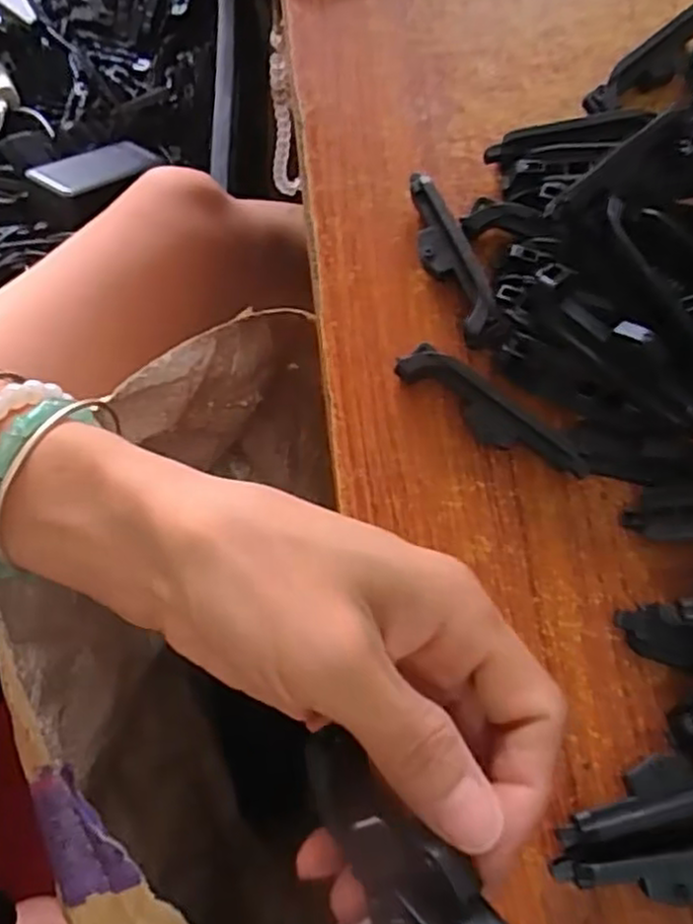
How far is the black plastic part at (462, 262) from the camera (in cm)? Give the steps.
Edges: (409, 182), (498, 342)
Actual size ≈ 7.1 cm
Size in the image = √((498 - 409)² + (342 - 182)²) = 183 px
Focal length ≈ 720 px
Distance = focal length × actual size / size in the image = 720 × 7.1 / 183 = 27.9 cm
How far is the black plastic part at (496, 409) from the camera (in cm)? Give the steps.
Edges: (411, 352), (583, 477)
Actual size ≈ 7.7 cm
Size in the image = √((583 - 411)² + (477 - 352)²) = 213 px
Distance = focal length × actual size / size in the image = 720 × 7.7 / 213 = 26.0 cm
